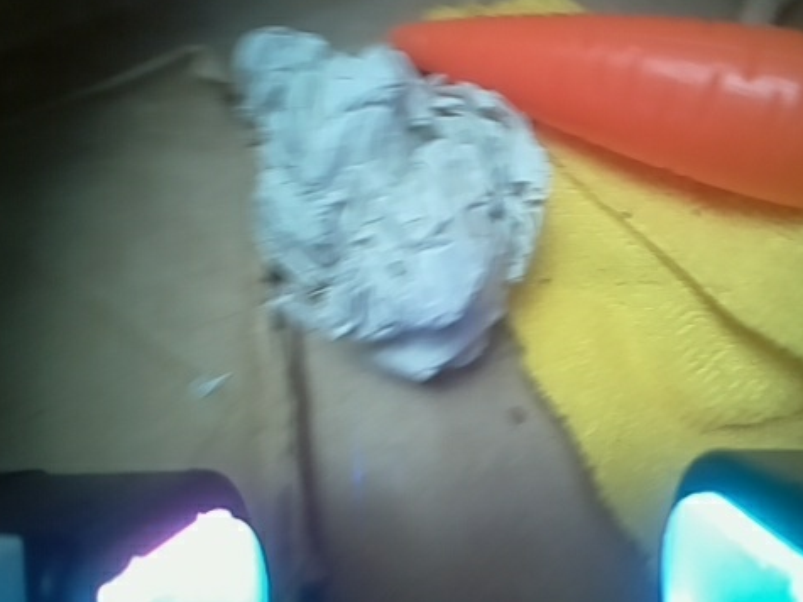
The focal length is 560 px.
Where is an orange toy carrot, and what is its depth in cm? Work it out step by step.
Position in the image: (781, 115)
Edges: (638, 160), (663, 19)
Size in the image = √((663 − 638)² + (160 − 19)²) = 143 px
Real size ≈ 2.5 cm
Distance from the camera = focal length × real size / size in the image = 560 × 2.5 / 143 = 9.8 cm
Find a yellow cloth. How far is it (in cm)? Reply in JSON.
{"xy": [692, 318], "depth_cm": 10.6}
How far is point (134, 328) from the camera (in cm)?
11.5
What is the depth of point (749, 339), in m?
0.10
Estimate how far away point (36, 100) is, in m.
0.12
